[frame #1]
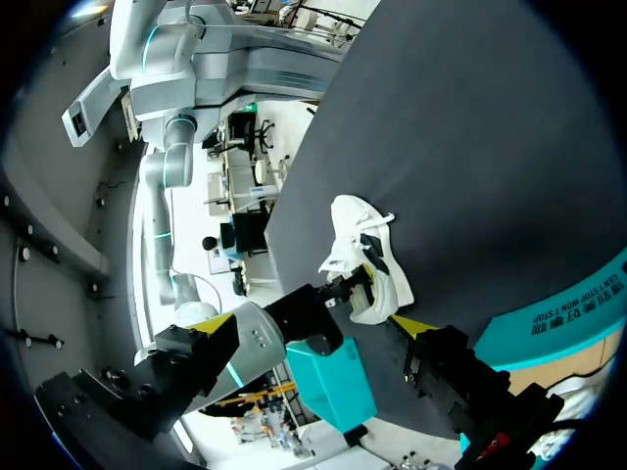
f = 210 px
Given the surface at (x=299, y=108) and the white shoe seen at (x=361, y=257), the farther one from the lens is the surface at (x=299, y=108).
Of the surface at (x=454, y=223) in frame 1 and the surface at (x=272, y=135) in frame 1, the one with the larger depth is the surface at (x=272, y=135) in frame 1.
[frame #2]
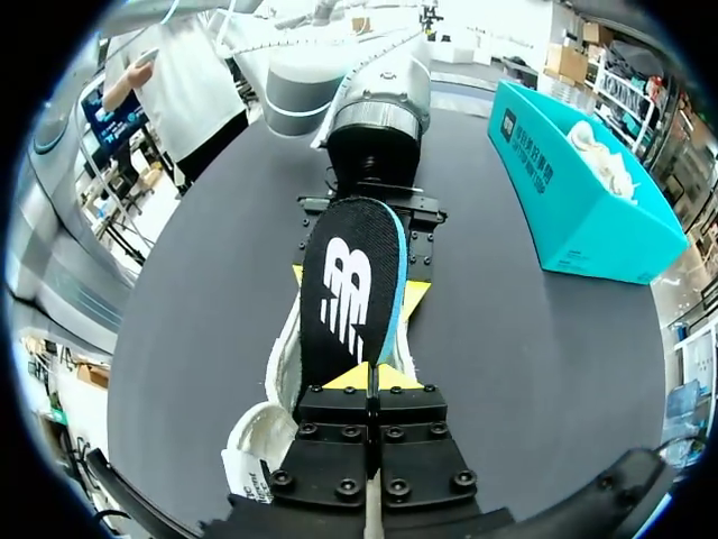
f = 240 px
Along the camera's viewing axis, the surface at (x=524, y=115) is 24 centimeters out.
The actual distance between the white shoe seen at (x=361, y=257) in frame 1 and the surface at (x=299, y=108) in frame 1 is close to 253 centimeters.
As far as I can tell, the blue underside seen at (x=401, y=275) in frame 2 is 10 centimeters from the camera.
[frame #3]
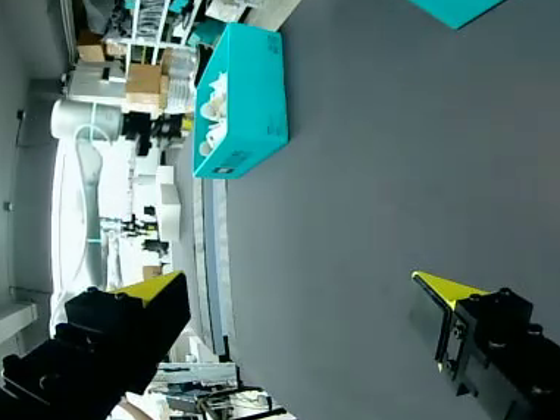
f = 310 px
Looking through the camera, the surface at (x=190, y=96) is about 277 centimeters away.
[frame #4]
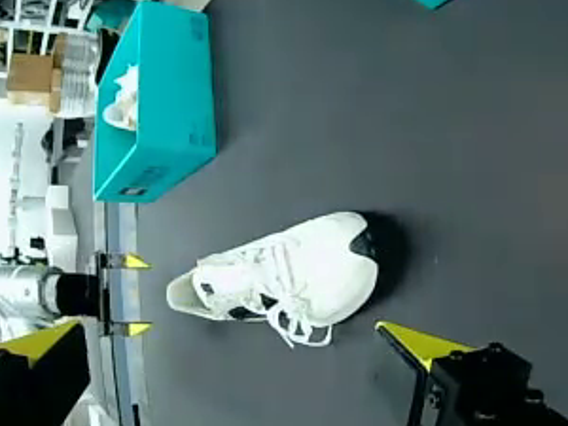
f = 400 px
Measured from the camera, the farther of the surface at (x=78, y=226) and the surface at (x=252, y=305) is the surface at (x=78, y=226).
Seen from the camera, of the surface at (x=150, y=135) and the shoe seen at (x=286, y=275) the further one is the surface at (x=150, y=135).
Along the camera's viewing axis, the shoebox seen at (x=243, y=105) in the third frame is 61 centimeters out.
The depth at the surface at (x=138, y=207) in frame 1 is 267 centimeters.
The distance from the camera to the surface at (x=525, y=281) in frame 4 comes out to 26 centimeters.
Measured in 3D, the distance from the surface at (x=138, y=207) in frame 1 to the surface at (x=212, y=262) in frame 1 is 176 centimeters.
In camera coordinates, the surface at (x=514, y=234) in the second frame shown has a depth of 27 centimeters.
